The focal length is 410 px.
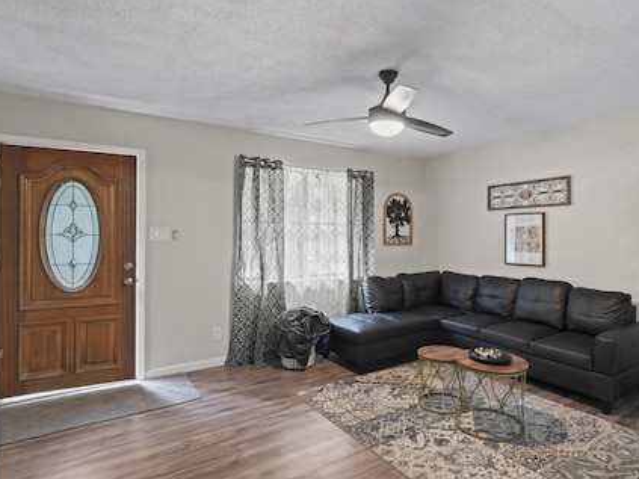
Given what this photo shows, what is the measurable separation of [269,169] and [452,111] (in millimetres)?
2077

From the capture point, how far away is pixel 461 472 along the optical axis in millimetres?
2324

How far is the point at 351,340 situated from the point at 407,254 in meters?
1.94

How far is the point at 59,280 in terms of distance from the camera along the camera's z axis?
3.89 meters

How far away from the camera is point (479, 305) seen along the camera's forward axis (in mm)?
4635

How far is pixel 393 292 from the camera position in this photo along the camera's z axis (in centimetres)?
489

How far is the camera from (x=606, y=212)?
11.8ft

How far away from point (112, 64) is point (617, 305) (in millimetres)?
4445

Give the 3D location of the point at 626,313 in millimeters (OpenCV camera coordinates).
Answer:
(2737, 662, 3289)

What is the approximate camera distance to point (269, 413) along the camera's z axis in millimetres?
3300

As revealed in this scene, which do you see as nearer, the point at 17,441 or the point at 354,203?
the point at 17,441

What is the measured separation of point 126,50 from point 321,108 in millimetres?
1552

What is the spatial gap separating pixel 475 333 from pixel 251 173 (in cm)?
289

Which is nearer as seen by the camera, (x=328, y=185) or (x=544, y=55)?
(x=544, y=55)

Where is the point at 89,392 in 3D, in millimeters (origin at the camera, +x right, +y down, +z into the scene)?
(-1940, 1309, 3917)

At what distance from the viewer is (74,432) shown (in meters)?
3.18

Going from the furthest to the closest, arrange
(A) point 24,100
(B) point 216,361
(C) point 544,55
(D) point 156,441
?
(B) point 216,361 > (A) point 24,100 > (D) point 156,441 > (C) point 544,55

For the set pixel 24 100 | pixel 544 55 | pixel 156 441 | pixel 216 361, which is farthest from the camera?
pixel 216 361

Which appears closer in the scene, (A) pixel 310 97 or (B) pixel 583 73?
(B) pixel 583 73

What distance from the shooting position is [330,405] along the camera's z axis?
3.36 metres

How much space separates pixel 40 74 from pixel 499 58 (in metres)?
3.24

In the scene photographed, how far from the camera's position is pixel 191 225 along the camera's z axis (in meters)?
4.33

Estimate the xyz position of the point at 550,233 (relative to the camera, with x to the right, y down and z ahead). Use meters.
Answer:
(2.55, -0.07, 4.14)
